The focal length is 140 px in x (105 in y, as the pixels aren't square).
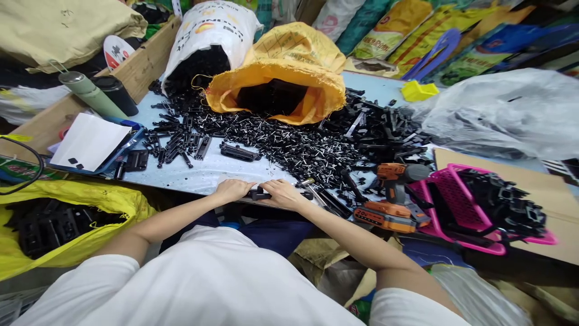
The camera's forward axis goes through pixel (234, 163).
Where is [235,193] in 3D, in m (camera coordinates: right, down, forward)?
(0.004, 0.108, 0.389)

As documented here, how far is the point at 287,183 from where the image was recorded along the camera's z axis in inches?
15.47

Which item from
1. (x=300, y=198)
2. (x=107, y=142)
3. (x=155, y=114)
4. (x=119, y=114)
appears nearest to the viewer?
(x=300, y=198)

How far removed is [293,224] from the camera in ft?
1.656

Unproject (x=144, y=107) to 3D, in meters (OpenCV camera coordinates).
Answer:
(-0.406, -0.333, 0.648)

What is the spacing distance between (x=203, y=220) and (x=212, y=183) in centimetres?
19.7

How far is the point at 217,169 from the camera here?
0.527 metres

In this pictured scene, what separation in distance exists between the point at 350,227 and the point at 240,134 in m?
0.484

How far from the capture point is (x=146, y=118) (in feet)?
2.038

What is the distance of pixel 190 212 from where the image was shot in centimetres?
33.5

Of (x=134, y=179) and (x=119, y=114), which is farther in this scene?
(x=119, y=114)

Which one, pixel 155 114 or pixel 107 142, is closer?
pixel 107 142

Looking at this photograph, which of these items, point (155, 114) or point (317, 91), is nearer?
point (317, 91)

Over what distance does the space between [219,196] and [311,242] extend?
25.87 inches

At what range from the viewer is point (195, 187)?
0.494 meters

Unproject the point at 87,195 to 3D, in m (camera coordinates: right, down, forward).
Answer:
(-0.423, 0.123, 0.413)

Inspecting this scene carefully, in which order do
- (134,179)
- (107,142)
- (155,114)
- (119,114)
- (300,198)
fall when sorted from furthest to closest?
(155,114)
(119,114)
(134,179)
(107,142)
(300,198)

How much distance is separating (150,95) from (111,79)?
225 millimetres

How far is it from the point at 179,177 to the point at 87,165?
10.01 inches

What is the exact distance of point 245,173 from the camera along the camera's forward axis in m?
0.525

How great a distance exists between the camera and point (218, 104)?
1.843ft

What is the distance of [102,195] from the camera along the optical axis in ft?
1.317

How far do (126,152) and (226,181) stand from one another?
1.325 ft
